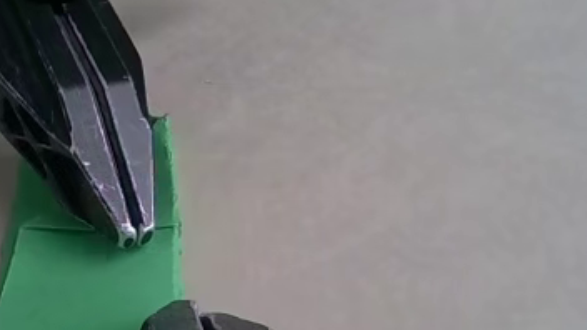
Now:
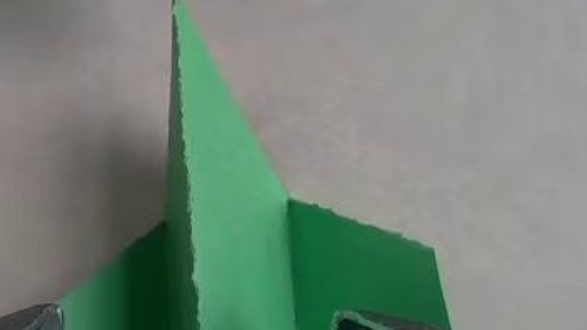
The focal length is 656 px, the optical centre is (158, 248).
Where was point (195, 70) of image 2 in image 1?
moved
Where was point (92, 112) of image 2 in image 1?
hidden
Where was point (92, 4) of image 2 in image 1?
out of view
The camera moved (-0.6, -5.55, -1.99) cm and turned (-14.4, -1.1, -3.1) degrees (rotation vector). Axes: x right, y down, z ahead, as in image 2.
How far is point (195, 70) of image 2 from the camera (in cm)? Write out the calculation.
Match in image 1: it moved, so can't triangulate
Estimated depth ≈ 13.3 cm
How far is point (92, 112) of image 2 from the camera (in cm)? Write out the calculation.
Match in image 1: hidden, so can't triangulate
Estimated depth ≈ 18.4 cm
